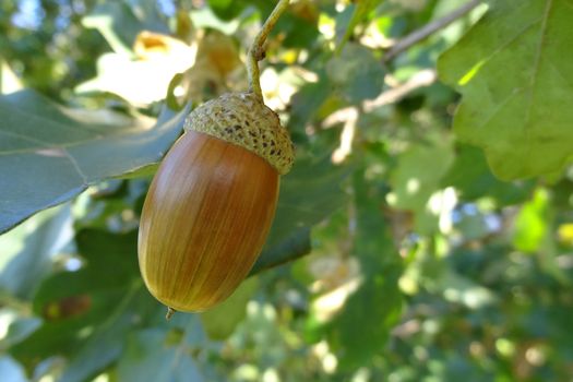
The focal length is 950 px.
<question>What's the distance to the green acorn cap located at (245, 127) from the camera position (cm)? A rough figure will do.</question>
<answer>13 cm</answer>
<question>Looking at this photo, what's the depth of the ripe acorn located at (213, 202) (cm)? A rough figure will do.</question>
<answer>12 cm</answer>
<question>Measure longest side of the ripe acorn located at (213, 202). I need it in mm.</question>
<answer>30 mm</answer>
